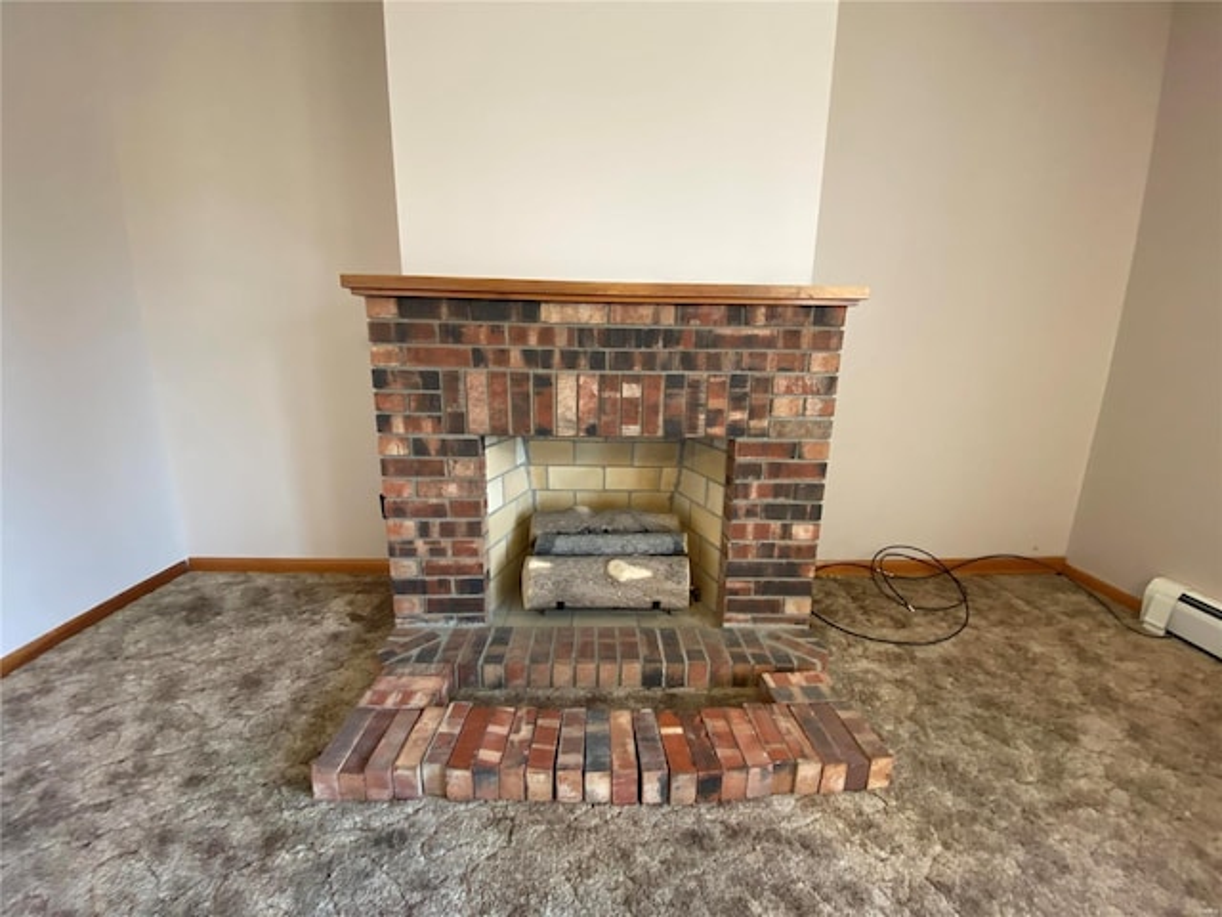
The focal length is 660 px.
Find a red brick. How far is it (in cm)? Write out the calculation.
Location: (415, 755)
Endpoints: (400, 797), (432, 707)
Size in the image = √((432 − 400)² + (797 − 707)²) = 96 px
Actual size ≈ 20.9 cm
Depth = focal length × actual size ÷ size in the image = 660 × 20.9 ÷ 96 = 143.7 cm
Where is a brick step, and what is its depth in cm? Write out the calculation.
Location: (598, 749)
Endpoints: (329, 749), (890, 755)
Size in the image = √((890 − 329)² + (755 − 749)²) = 561 px
Actual size ≈ 126.7 cm
Depth = focal length × actual size ÷ size in the image = 660 × 126.7 ÷ 561 = 149.1 cm
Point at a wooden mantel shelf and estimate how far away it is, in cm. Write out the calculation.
Location: (604, 289)
Endpoints: (340, 281), (867, 297)
Size in the image = √((867 − 340)² + (297 − 281)²) = 527 px
Actual size ≈ 134.5 cm
Depth = focal length × actual size ÷ size in the image = 660 × 134.5 ÷ 527 = 168.4 cm
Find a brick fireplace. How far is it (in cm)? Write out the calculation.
Location: (610, 405)
Endpoints: (377, 425), (827, 428)
Size in the image = √((827 − 377)² + (428 − 425)²) = 450 px
Actual size ≈ 123.3 cm
Depth = focal length × actual size ÷ size in the image = 660 × 123.3 ÷ 450 = 180.8 cm
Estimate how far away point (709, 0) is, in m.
1.691
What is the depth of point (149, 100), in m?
2.139
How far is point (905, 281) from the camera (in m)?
2.325
